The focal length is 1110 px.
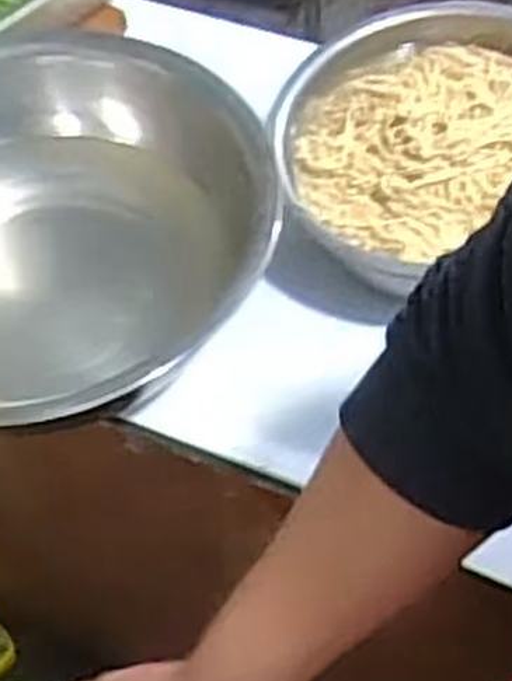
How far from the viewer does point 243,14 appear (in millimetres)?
2198

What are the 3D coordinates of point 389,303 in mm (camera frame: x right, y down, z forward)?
(95, -25, 806)

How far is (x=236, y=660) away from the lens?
0.540 m

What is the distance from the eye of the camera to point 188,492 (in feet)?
3.152

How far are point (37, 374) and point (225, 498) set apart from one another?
8.59 inches

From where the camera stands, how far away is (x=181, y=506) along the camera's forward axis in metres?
0.985

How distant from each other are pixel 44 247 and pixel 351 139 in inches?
9.95

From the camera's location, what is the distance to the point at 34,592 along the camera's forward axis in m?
1.334

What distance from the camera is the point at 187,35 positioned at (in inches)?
42.11

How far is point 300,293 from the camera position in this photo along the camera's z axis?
2.641ft

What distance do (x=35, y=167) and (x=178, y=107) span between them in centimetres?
14.5

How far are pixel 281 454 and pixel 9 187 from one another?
30.9cm

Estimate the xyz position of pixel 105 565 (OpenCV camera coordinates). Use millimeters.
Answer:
(-160, 239, 1159)

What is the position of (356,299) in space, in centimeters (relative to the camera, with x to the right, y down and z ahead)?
(7.2, -2.8, 80.6)

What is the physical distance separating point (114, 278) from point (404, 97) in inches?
10.26

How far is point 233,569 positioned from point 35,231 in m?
0.354

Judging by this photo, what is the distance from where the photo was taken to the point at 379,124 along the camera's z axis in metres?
0.827

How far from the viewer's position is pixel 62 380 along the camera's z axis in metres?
0.785
